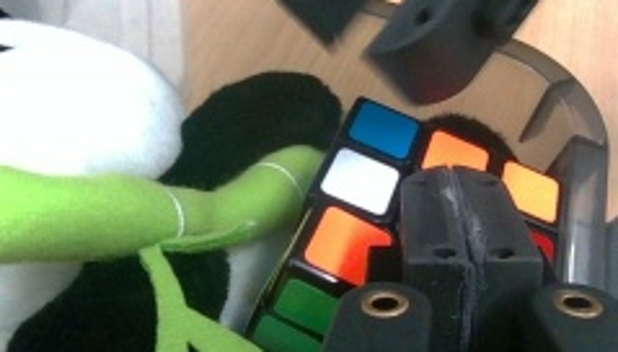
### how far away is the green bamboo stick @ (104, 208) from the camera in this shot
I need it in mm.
Maybe 118 mm.

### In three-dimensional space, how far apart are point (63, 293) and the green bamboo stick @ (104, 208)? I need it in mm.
Best guess: 31 mm.

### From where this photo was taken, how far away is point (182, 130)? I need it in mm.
Somewhere near 183 mm.

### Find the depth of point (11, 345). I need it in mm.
It's about 131 mm away.

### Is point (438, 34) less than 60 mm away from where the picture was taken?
no

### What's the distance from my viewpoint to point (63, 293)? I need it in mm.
Point (63, 293) sits about 136 mm away.

